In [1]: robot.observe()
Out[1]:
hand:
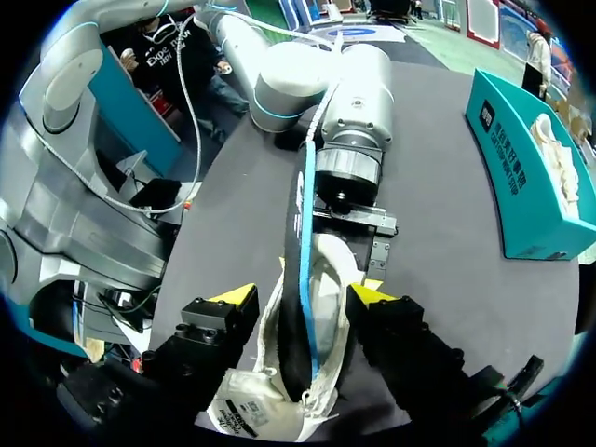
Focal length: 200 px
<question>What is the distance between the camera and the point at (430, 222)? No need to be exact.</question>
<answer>0.25 meters</answer>
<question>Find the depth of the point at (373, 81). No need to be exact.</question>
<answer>0.21 meters</answer>
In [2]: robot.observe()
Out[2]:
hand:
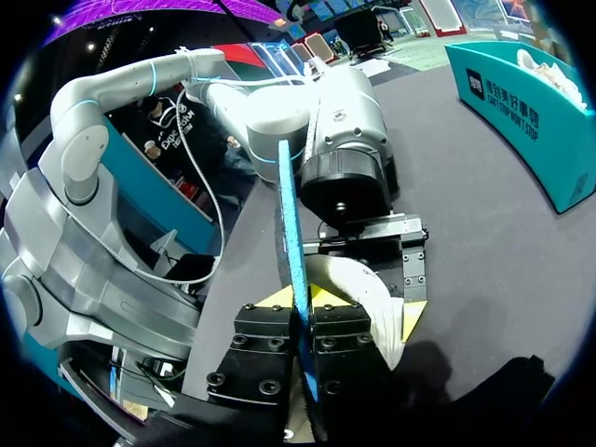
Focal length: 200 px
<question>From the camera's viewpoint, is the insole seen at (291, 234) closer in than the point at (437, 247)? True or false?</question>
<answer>True</answer>
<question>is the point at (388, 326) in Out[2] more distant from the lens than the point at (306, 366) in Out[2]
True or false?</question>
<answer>True</answer>
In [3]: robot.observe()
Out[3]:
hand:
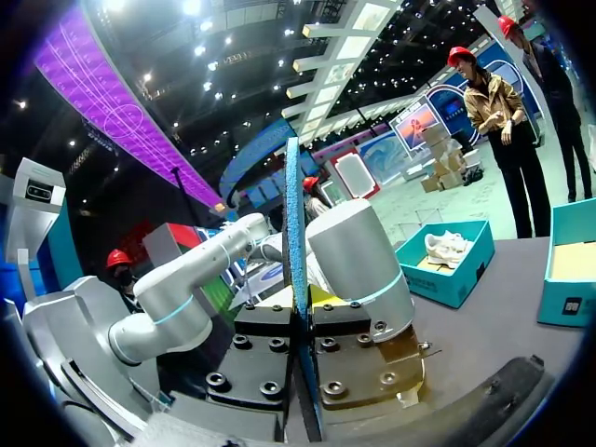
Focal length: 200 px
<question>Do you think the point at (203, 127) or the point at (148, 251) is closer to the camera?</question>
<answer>The point at (148, 251)</answer>
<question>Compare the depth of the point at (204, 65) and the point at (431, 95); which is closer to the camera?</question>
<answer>The point at (204, 65)</answer>
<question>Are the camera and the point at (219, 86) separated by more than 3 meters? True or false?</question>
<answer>True</answer>
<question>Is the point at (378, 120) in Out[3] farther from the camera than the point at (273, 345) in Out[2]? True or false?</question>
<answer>True</answer>
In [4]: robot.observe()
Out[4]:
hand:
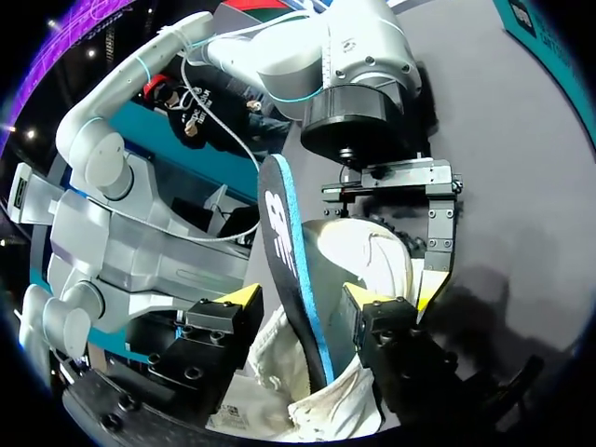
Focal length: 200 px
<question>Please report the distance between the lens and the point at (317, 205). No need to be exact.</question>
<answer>0.31 meters</answer>
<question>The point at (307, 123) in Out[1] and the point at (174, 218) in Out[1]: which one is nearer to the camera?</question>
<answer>The point at (307, 123) in Out[1]</answer>
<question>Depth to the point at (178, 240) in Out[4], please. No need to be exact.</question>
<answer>0.61 meters</answer>
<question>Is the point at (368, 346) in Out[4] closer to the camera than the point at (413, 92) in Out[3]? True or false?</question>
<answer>True</answer>
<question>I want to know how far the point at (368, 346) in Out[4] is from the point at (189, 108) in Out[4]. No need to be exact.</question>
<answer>1.55 meters</answer>
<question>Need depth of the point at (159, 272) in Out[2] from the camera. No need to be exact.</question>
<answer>0.81 meters</answer>
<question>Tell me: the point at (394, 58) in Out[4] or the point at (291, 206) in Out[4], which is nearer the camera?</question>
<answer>The point at (291, 206) in Out[4]</answer>
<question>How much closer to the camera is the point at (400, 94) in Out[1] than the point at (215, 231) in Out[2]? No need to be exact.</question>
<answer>2.19 meters</answer>
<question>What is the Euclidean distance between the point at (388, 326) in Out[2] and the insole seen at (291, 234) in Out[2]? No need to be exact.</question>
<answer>0.10 meters</answer>
